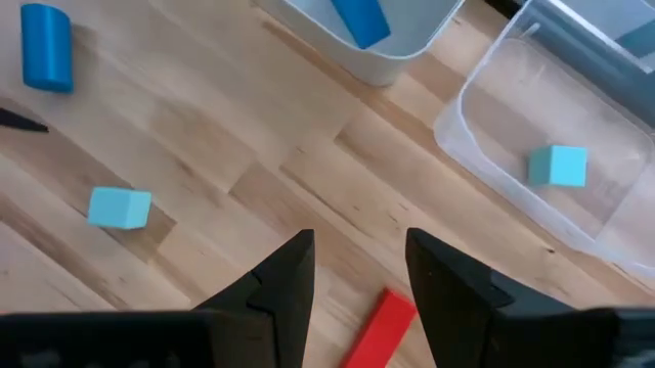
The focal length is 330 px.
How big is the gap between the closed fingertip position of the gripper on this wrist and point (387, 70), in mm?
167

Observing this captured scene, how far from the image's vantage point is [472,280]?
6.9 cm

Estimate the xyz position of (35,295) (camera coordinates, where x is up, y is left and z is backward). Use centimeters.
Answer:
(-9.2, 24.9, -27.3)

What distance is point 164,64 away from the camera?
11.25 inches

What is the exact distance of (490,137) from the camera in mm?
297

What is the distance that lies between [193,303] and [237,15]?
252 mm

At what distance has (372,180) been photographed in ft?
0.952

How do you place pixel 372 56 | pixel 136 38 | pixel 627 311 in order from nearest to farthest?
pixel 627 311 < pixel 372 56 < pixel 136 38

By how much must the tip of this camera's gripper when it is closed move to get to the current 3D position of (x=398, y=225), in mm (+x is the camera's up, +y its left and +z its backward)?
(-17, -46, -180)

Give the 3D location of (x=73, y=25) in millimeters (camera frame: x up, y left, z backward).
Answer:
(139, 226, -284)

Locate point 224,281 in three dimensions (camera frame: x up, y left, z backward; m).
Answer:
(-0.082, 0.092, -0.279)

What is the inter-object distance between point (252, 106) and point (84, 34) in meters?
0.159

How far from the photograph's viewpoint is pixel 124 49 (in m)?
0.285

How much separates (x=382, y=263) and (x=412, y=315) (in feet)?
0.158

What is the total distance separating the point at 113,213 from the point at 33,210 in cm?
8.8

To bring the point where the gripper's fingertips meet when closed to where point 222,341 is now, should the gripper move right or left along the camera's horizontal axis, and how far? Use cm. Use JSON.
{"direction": "left", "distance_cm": 2.4}

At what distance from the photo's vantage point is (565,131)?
0.968 ft

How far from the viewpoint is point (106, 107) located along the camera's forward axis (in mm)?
282

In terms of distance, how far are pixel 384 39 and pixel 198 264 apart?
0.252 meters

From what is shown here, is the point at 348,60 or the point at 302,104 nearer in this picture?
the point at 348,60

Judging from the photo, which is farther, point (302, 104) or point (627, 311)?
point (302, 104)

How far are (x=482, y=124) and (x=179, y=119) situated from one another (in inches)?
10.53

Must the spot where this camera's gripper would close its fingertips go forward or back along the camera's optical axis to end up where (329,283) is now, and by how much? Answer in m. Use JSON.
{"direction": "forward", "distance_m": 0.174}

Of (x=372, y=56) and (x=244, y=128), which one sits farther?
(x=244, y=128)

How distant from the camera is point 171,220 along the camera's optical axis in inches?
11.02

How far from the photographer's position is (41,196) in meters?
0.277

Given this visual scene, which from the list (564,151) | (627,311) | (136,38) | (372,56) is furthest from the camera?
(136,38)
